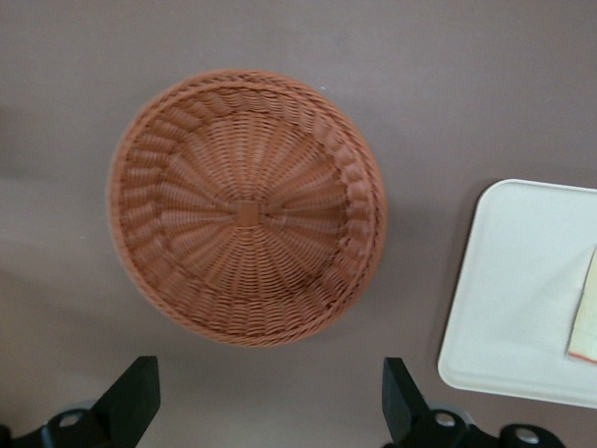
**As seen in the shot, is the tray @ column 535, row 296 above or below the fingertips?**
Above.

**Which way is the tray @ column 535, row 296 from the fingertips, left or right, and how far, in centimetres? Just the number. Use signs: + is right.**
+29

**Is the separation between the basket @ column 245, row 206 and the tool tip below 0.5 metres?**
Yep.

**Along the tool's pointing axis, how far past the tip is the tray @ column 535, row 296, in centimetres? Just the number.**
28

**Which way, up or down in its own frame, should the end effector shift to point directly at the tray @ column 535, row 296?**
down

